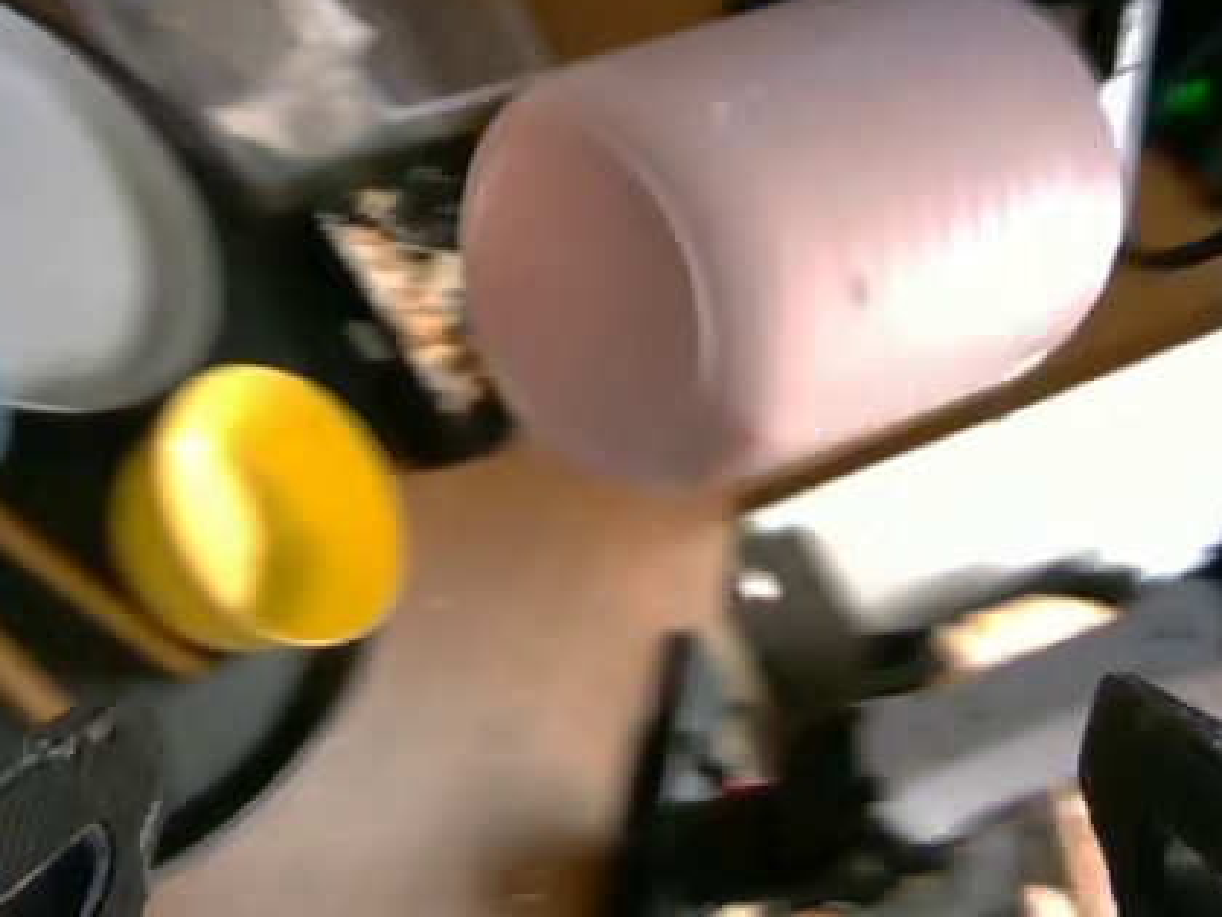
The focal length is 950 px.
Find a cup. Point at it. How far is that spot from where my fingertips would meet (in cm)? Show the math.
Where the fingertips would meet: at (620, 729), depth ≈ 9.5 cm
Cup: at (819, 216), depth ≈ 12.1 cm
Ahead = object depth - fingertip depth = 12.1 - 9.5 = 2.6 cm
Right of the fingertips ≈ 2.5 cm
Down from the fingertips ≈ -5.7 cm
Straight-line distance = √(ahead² + right² + down²) = √(2.6² + 2.5² + (-5.7)²) = 6.7 cm
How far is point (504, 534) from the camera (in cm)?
60.1
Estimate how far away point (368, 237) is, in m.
0.60
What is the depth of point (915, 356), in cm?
13.5
